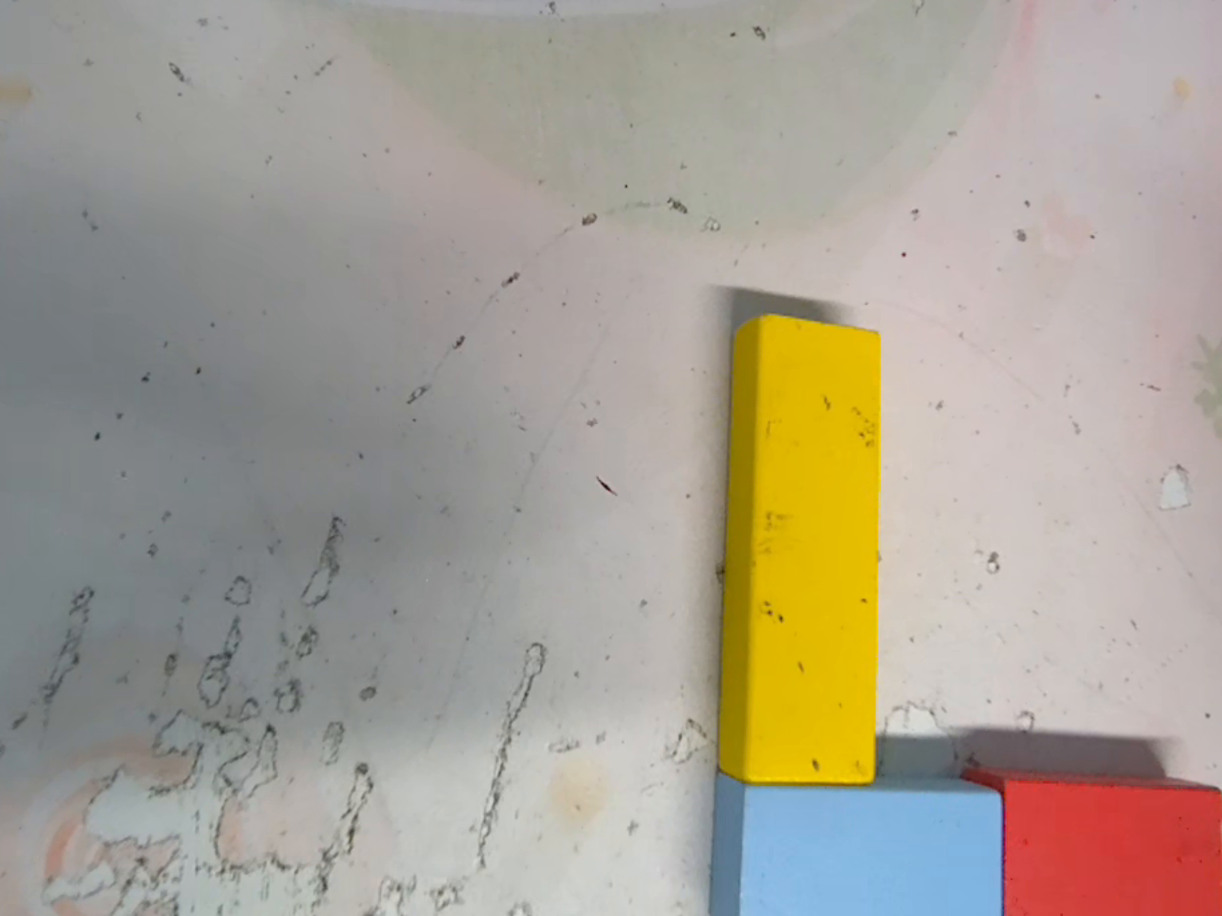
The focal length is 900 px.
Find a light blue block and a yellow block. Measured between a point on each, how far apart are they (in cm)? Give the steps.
Light blue block: pixel (830, 860), depth: about 17.9 cm
Yellow block: pixel (804, 387), depth: about 19.1 cm
Gap across the image: about 8.9 cm
Depth gap = 19.1 - 17.9 = 1.2 cm
Straight-line distance = sqrt(gap across the image^2 + depth gap^2) = sqrt(8.9^2 + 1.2^2) = 9.0 cm
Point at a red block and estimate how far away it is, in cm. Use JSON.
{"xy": [1117, 855], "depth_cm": 19.9}
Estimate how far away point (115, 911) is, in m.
0.16
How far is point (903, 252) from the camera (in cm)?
21.8
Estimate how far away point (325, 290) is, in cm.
17.9
